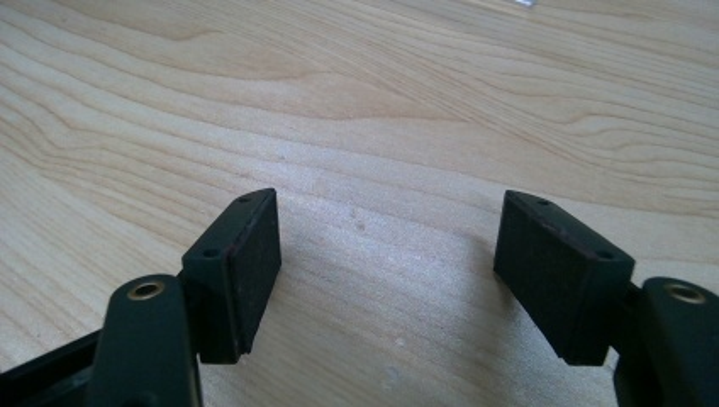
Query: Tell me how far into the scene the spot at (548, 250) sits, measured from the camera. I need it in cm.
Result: approx. 7.4 centimeters
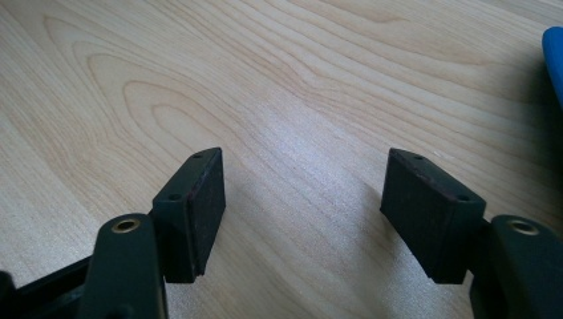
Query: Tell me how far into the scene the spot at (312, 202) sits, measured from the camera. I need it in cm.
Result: approx. 10.9 centimeters
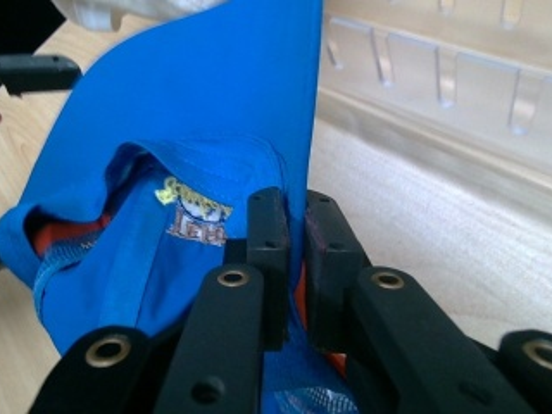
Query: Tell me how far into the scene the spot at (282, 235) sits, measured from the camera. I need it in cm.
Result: approx. 8.6 centimeters
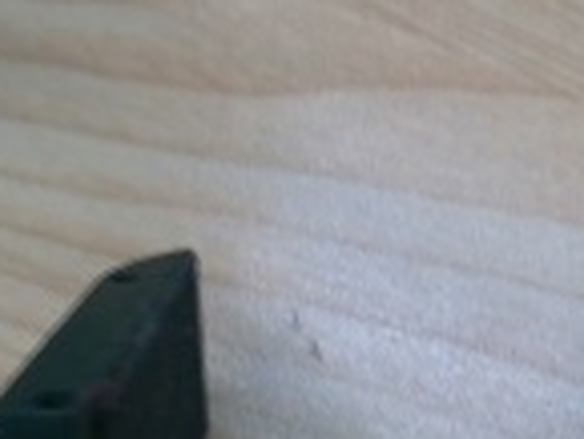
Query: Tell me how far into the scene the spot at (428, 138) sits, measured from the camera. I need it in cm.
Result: approx. 12.7 centimeters
